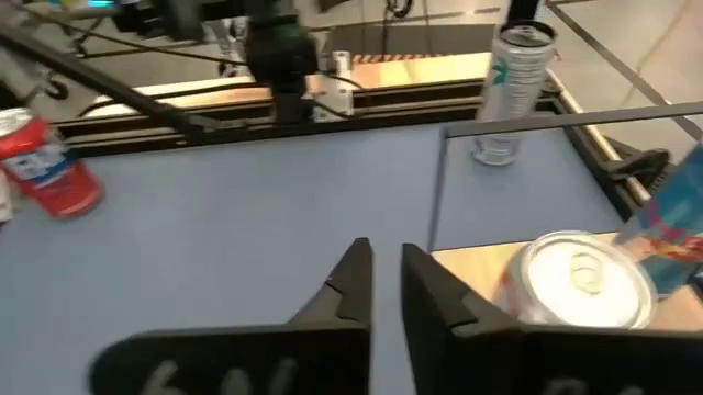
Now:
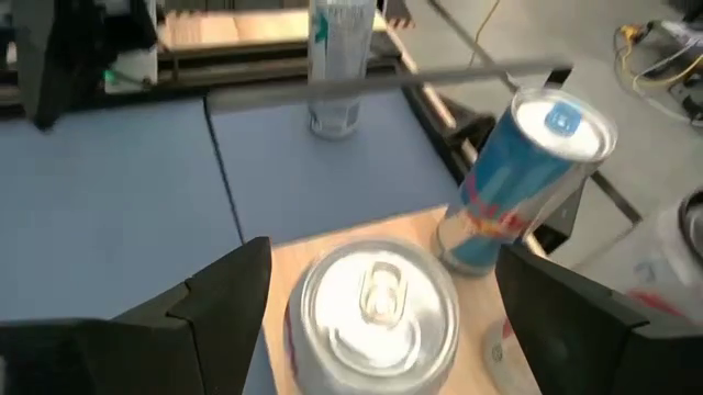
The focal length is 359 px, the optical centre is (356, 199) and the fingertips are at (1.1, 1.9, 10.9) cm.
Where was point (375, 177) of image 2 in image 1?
[535, 202]
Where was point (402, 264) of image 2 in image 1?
[600, 256]
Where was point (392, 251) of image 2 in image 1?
[592, 247]
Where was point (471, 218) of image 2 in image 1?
[650, 241]
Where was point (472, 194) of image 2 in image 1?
[654, 219]
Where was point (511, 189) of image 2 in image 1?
[699, 215]
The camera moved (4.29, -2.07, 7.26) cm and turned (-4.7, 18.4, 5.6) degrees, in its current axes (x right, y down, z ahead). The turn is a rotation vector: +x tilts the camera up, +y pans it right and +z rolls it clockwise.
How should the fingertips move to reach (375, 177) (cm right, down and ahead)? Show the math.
Same point in image 1: (535, 202)
Lens distortion: small
With the camera's turn undone = (535, 202) rotated by (4.7, -18.4, -5.6) degrees = (406, 163)
Disparity in x = 406 - 375 = 31 px
Pixels from centre = 406 - 356 = 50 px
Depth = (focal length · move right - pixels from centre · move ahead) / disparity = (359 · 4.29 - 50 · 7.26) / 31 = (1540.11 - 363) / 31 = 1177.11 / 31 = 38.0 cm
Right of the camera = (x - centre x) · depth / focal length = (375 - 356) · 38.0 / 359 = 2.0 cm
Down from the camera = (y - centre y) · depth / focal length = (177 - 199) · 38.0 / 359 = -2.3 cm
From the fingertips = (right, down, depth) - fingertips = (2.0, -2.3, 38.0) - (1.1, 1.9, 10.9) = (0.9, -4.2, 27.1) cm
If I closed now, would that point be between the fingertips? no
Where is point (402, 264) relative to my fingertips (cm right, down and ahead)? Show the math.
Same point in image 1: (600, 256)
Lens distortion: small
With the camera's turn undone = (600, 256) rotated by (4.7, -18.4, -5.6) degrees = (459, 205)
Disparity in y = 205 - 264 = -59 px
Pixels from centre = 205 - 199 = 6 px
Depth = (focal length · move down - pixels from centre · move ahead) / disparity = (359 · (-2.07) - 6 · 7.26) / (-59) = (-743.13 - 43.56) / (-59) = -786.69 / (-59) = 13.3 cm
Right of the camera = (x - centre x) · depth / focal length = (402 - 356) · 13.3 / 359 = 1.7 cm
Down from the camera = (y - centre y) · depth / focal length = (264 - 199) · 13.3 / 359 = 2.4 cm
From the fingertips = (right, down, depth) - fingertips = (1.7, 2.4, 13.3) - (1.1, 1.9, 10.9) = (0.6, 0.5, 2.4) cm
If I closed now, would that point be between the fingertips? no
